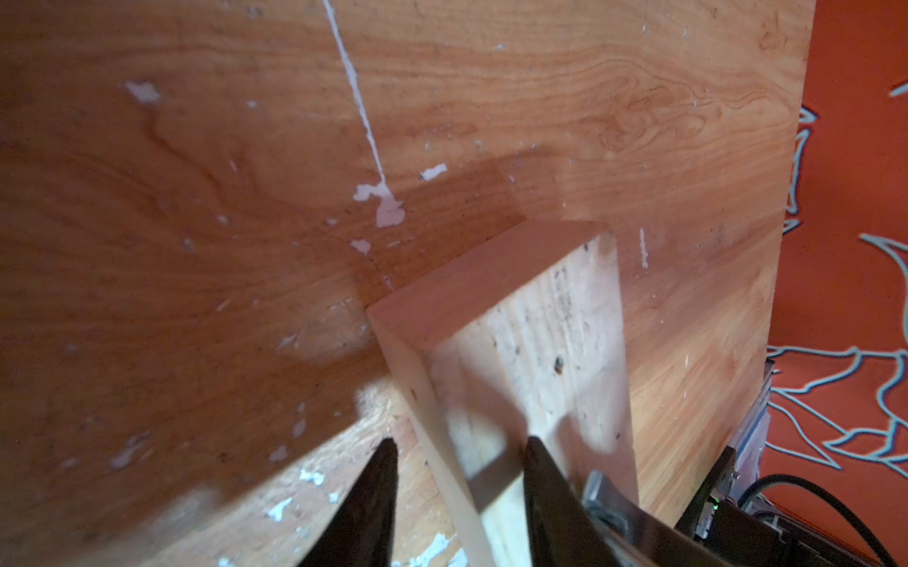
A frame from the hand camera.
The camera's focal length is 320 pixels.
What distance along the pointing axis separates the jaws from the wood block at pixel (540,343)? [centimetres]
1.1
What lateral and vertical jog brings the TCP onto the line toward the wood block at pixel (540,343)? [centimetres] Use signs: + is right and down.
[2.3, -3.0]
